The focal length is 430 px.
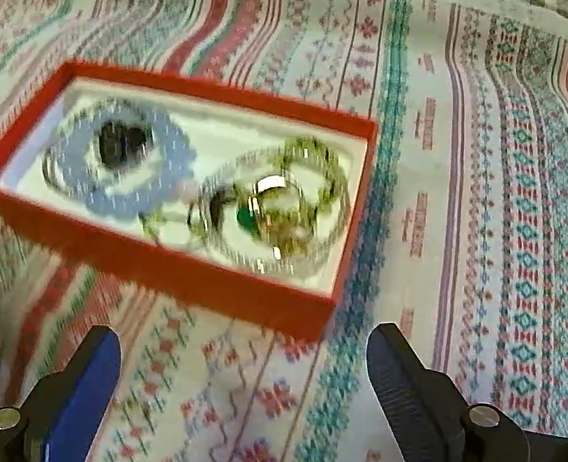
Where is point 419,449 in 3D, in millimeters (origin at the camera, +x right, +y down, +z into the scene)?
(29, 45, 79)

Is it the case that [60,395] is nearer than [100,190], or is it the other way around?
[60,395]

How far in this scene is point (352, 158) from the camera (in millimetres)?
196

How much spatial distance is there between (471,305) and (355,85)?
15.3 cm

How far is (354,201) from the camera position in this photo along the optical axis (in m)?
0.183

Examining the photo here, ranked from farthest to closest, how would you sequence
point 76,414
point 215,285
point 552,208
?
point 552,208
point 215,285
point 76,414

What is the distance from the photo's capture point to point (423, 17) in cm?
29.5

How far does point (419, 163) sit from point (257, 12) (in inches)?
7.34

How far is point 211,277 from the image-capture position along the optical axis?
0.160 meters

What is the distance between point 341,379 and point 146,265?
0.099 metres

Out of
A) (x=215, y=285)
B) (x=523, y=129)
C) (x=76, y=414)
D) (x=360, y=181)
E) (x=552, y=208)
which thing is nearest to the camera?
(x=76, y=414)

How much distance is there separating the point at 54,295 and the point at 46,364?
3.7 cm

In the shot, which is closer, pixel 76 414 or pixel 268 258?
pixel 76 414

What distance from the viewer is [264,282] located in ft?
0.491

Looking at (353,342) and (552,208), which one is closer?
(353,342)

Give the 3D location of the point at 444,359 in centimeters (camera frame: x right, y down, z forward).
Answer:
(7.6, 6.0, 18.5)

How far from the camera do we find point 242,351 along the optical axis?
0.189 m

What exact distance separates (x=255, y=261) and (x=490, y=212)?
0.141m

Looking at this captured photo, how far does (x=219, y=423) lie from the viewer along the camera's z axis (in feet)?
0.569

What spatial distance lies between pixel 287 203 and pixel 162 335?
0.084 m

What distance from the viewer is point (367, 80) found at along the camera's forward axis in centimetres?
26.5

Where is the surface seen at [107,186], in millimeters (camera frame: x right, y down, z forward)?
(-81, -20, 185)

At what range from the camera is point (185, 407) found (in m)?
0.176
